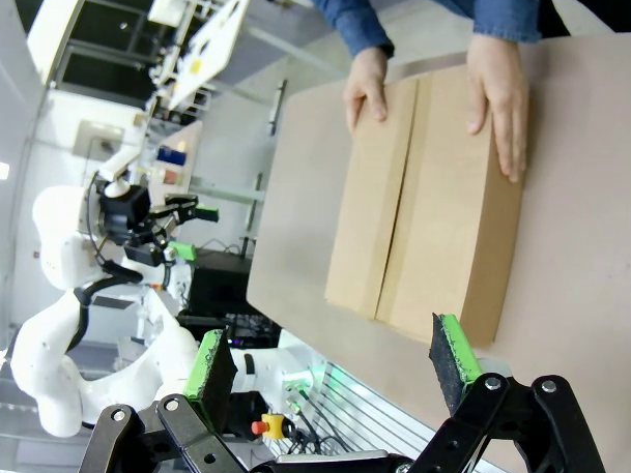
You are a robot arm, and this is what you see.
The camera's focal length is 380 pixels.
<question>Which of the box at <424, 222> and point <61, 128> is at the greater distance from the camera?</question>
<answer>point <61, 128></answer>
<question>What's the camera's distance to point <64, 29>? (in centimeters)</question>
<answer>382 centimeters</answer>
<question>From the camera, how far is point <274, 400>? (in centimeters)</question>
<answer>93 centimeters</answer>
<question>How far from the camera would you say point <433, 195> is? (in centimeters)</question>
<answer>45 centimeters</answer>
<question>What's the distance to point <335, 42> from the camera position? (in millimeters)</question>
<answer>2529 millimeters</answer>
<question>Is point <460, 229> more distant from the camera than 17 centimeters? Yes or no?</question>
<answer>yes</answer>
